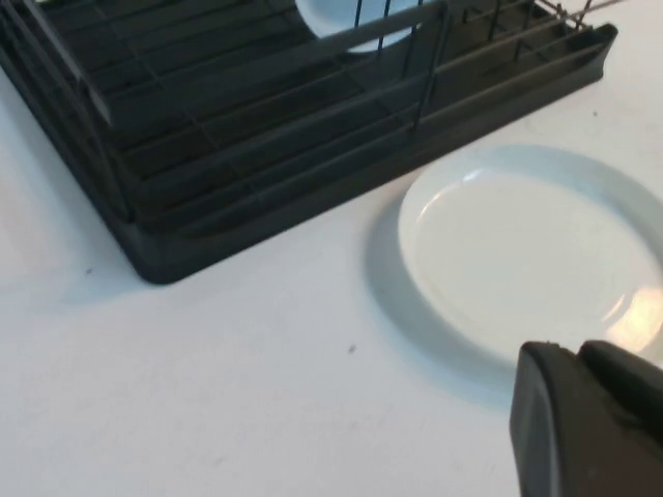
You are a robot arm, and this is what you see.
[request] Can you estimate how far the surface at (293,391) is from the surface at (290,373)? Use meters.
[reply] 0.012 m
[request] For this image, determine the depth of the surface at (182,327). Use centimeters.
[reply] 37.0 cm
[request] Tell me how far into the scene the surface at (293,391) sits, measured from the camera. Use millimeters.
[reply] 343 mm
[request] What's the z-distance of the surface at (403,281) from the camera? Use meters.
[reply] 0.382 m
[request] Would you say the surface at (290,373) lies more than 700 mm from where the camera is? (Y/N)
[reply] N
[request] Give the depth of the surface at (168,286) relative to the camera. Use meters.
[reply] 0.384 m
